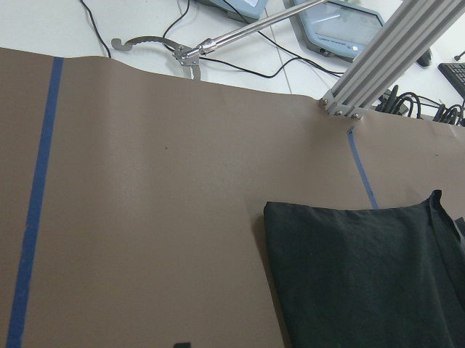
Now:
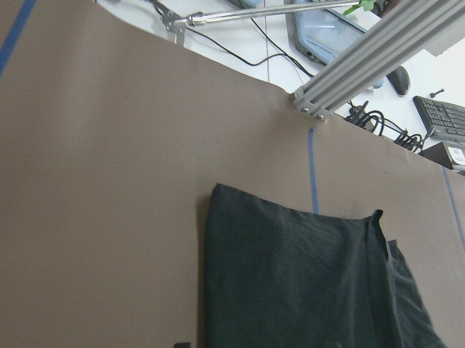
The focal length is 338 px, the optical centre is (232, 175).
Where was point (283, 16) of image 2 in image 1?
[287, 20]
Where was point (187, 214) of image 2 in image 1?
[247, 241]
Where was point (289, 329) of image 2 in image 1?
[378, 336]
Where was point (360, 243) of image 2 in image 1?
[426, 230]
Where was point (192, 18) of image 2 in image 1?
[202, 47]
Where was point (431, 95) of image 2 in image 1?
[456, 58]
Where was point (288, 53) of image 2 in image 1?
[301, 55]
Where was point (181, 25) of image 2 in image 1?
[193, 57]
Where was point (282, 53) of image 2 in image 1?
[295, 57]
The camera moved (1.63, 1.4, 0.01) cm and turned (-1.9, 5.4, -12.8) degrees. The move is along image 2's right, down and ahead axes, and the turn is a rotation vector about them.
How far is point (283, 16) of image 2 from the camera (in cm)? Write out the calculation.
Same point in image 1: (287, 20)
Lens distortion: small
Without the rotation = (287, 20) rotated by (1.9, -5.4, 12.8) degrees = (290, 21)
Disparity in x = 290 - 283 = 7 px, too small to triangulate
Depth by eye: about 84.5 cm
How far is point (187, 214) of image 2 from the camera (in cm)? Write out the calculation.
Same point in image 1: (247, 241)
Lens distortion: small
Without the rotation = (247, 241) rotated by (1.9, -5.4, 12.8) degrees = (202, 228)
Disparity in x = 202 - 187 = 15 px
Pixels from centre = 202 - 232 = -30 px
Depth = (focal length * move right - pixels from centre * move ahead) / disparity = (338 * 1.63 - (-30) * 0.01) / 15 = (550.94 - (-0.3)) / 15 = 551.24 / 15 = 36.7 cm
